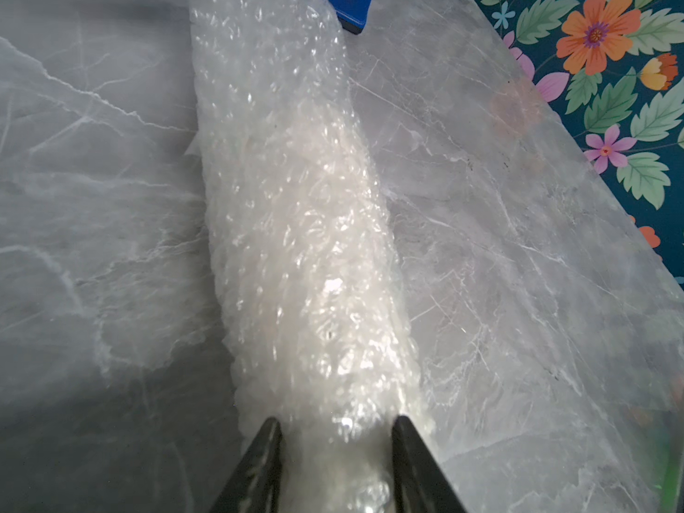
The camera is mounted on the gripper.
Vertical direction from the gripper's centerline to the bubble wrap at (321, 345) in wrist view:
up
